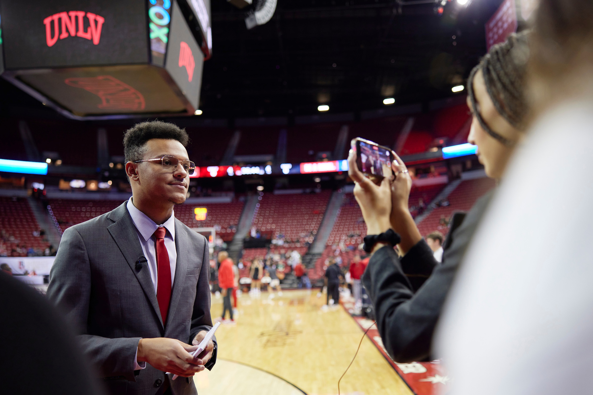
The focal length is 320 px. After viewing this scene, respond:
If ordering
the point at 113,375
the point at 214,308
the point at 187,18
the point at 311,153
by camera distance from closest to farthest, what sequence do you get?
the point at 113,375
the point at 187,18
the point at 214,308
the point at 311,153

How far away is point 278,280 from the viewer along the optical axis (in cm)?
1275

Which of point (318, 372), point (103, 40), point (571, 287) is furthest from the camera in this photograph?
point (318, 372)

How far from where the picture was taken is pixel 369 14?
35.8ft

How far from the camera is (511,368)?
466 mm

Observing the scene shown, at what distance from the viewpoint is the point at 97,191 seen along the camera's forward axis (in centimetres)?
2034

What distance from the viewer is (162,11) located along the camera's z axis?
8.47ft

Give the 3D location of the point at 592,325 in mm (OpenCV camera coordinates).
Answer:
(393, 170, 427)

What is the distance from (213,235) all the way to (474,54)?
13872mm

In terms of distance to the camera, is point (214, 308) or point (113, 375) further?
point (214, 308)

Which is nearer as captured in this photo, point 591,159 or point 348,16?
point 591,159

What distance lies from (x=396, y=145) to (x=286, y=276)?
37.4 feet

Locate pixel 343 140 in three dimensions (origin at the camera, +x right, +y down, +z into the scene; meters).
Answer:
(3.19, -3.92, 22.00)

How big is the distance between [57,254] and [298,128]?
22246 mm

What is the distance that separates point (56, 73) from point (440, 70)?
682 inches

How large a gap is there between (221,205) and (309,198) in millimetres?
6035

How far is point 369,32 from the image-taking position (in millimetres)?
12219

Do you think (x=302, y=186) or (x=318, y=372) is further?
(x=302, y=186)

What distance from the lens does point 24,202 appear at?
18281 millimetres

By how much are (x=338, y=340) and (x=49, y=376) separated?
6.07 metres

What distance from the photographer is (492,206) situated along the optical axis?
1.89 feet

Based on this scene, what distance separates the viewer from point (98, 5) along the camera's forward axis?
2459 mm

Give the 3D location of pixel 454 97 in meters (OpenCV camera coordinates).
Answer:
(9.70, -6.17, 19.88)
